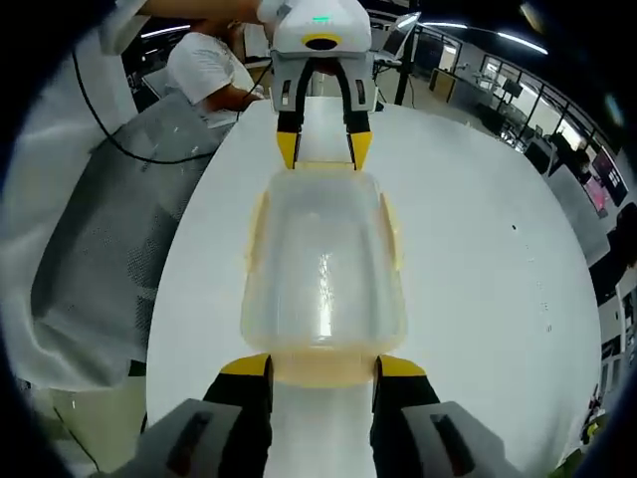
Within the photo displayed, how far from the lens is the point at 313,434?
14.3cm

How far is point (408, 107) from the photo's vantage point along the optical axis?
232.2 centimetres

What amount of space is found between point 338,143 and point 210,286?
32.8cm

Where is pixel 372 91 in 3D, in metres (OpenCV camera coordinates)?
(0.050, -0.154, 0.149)

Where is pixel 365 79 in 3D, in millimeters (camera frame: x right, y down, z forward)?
(43, -163, 141)

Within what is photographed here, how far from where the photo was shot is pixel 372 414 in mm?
153

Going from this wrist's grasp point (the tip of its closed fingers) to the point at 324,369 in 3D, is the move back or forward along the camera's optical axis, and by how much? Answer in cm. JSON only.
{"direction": "back", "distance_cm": 2.0}

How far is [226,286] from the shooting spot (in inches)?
8.53

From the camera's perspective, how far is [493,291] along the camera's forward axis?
0.217 m

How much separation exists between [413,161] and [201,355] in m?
0.448

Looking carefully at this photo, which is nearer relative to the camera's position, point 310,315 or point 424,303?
point 310,315

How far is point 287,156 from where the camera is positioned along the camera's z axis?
19.7cm

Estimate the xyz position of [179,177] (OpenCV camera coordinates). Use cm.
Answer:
(-25.7, -14.0, 30.4)

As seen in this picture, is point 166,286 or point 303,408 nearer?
point 303,408

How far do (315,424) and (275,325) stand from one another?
0.107 metres

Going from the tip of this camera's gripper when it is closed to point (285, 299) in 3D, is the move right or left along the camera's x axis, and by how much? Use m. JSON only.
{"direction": "left", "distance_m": 0.041}

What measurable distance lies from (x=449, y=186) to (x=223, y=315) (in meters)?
0.405

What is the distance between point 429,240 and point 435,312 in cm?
9.8

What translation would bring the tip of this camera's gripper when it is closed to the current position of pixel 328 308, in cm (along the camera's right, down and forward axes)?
(-0.4, -1.0, 4.4)

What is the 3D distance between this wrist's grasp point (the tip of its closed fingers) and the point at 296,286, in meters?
0.069

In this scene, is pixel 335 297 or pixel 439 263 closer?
pixel 335 297

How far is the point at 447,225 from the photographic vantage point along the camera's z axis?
269mm

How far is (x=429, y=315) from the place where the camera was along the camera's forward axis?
20.4 centimetres

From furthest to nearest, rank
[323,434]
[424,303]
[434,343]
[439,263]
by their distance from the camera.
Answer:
[439,263], [424,303], [434,343], [323,434]

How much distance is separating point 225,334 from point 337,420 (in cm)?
14.2

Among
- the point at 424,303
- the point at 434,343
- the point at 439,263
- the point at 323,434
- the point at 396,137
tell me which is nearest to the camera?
the point at 323,434

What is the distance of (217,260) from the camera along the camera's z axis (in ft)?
0.761
